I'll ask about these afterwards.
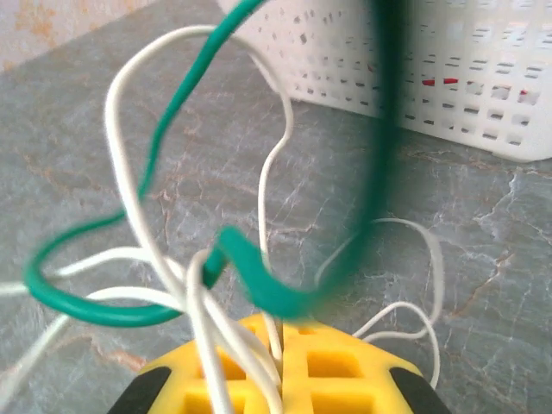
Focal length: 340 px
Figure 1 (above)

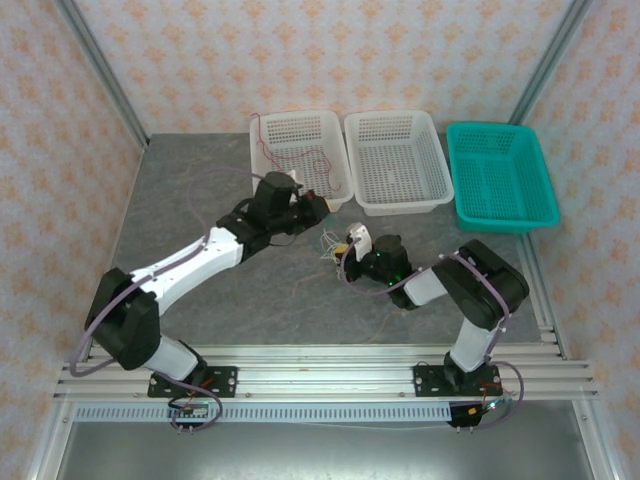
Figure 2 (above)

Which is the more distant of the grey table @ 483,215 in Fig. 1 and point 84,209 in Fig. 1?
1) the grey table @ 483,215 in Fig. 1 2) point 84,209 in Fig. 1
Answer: 2
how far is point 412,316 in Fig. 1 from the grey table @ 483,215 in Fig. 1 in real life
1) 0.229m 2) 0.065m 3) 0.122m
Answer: 2
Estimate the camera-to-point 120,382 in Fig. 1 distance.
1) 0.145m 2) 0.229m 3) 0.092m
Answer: 1
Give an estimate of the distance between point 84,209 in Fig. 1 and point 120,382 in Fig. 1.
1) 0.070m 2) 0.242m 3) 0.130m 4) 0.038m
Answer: 3
